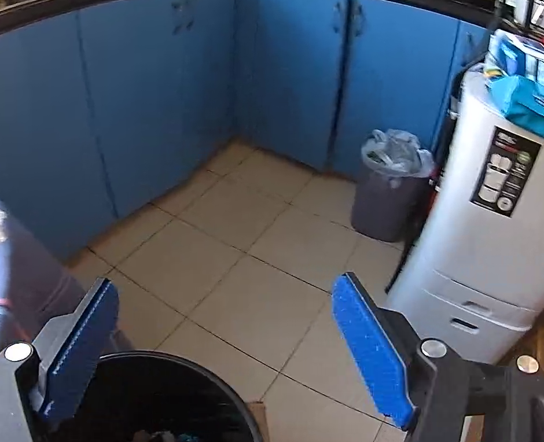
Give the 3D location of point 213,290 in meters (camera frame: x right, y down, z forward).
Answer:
(-0.165, 0.202, 1.010)

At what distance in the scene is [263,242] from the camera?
1168 mm

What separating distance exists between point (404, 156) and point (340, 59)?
39.7cm

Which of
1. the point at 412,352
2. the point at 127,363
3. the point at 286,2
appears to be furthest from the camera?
the point at 286,2

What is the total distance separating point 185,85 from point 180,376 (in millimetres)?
1034

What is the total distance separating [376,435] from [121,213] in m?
1.01

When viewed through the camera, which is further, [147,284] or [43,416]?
[147,284]

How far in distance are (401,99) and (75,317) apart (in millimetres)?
1225

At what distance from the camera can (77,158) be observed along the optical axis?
859 millimetres

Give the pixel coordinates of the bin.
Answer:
(243,401)

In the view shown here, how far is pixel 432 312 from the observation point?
676 mm

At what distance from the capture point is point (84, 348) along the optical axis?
82 millimetres

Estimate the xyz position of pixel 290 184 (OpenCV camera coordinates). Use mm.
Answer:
(75, -142, 1410)

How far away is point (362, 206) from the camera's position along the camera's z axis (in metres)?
1.17

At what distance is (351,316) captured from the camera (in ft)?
0.35

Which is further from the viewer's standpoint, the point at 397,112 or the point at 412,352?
the point at 397,112

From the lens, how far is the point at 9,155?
0.66 metres

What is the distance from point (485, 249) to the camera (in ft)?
1.75
